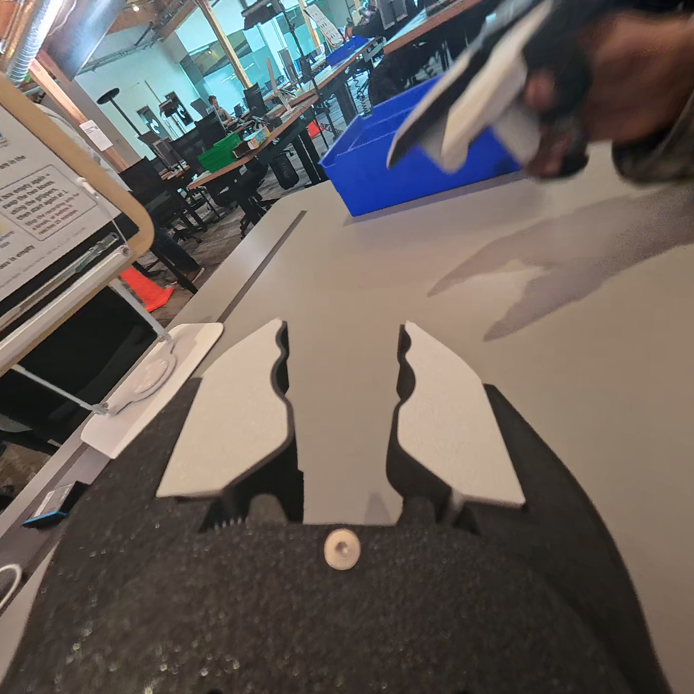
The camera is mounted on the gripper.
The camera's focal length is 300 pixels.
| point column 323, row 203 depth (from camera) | 648 mm |
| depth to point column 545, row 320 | 237 mm |
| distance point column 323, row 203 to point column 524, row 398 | 591 mm |
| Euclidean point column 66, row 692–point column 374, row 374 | 250 mm |
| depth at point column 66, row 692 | 36 mm |
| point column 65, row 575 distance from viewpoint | 49 mm |
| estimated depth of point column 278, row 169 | 3104 mm |
